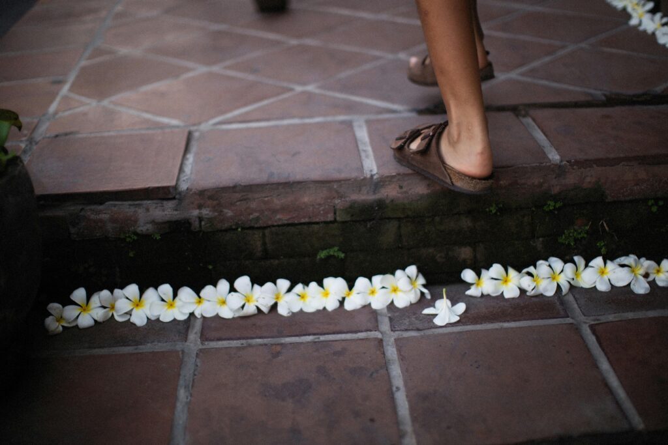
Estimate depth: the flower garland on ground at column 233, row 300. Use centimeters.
150.1
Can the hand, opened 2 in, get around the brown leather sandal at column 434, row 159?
nope
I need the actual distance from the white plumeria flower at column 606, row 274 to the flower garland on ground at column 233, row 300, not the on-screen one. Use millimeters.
643
